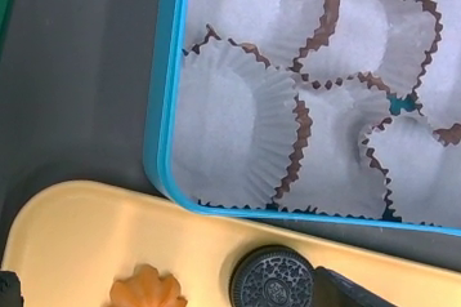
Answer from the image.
Which half of the frame is the worse place to drop a tool that must not touch the part of the yellow tray near 71,281, left or right? -> left
Would the left arm have the shorter reach to the yellow tray near 71,281, if arms stood at the photo's left and right edges? -> yes
